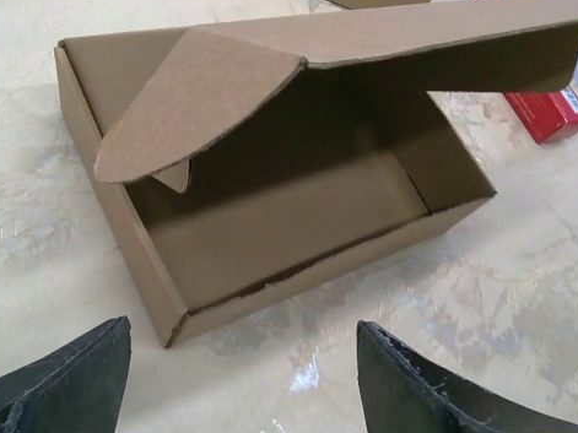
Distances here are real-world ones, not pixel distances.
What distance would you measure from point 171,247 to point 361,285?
14.1 cm

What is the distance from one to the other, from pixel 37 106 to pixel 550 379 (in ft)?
1.428

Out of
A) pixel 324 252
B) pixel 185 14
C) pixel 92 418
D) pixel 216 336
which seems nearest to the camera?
pixel 92 418

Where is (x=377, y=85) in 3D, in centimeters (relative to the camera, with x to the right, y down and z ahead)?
(7.6, -11.4, 42.9)

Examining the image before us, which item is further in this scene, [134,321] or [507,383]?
[507,383]

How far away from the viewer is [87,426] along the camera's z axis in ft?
0.349

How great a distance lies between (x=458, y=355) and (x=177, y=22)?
35.9 centimetres

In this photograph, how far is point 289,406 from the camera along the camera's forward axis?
11.25 inches

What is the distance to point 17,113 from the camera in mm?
320

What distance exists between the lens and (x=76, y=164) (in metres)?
0.317

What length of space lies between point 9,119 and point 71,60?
0.070 m

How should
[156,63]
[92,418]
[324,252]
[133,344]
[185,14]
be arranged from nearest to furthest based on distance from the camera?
[92,418] → [133,344] → [156,63] → [324,252] → [185,14]

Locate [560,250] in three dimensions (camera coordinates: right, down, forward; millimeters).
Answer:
(257, 33, 460)

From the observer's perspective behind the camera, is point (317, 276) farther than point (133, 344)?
Yes

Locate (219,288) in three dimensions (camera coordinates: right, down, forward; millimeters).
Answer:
(-45, 47, 306)

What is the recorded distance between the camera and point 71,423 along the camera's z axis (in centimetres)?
9.7

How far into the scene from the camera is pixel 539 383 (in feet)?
1.211

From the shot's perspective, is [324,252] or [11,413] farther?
[324,252]

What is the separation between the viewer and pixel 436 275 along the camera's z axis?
38.6 cm

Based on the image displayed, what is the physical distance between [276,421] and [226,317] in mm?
70

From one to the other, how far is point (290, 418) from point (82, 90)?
23.8 centimetres

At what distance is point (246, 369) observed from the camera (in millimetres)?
288

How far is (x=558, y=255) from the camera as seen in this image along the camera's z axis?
17.96 inches
